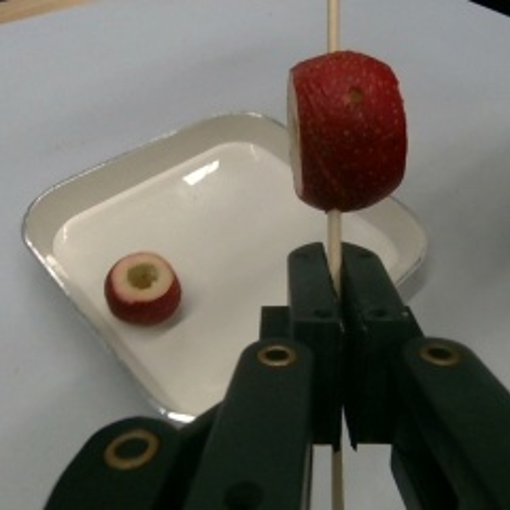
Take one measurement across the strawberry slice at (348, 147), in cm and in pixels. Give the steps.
Physical size ≈ 2.8 cm
Edge pixels: (342, 51), (353, 208)
Apparent size = √((353 - 342)² + (208 - 51)²) = 157 px
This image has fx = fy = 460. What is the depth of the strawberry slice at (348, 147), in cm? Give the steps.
Depth = focal length · physical size / apparent size = 460 · 2.8 / 157 = 8.2 cm
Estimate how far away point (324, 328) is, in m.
0.074
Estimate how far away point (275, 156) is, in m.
0.277
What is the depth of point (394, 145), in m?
0.078
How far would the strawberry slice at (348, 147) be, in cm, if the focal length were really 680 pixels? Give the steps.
Depth = focal length · physical size / apparent size = 680 · 2.8 / 157 = 12.1 cm
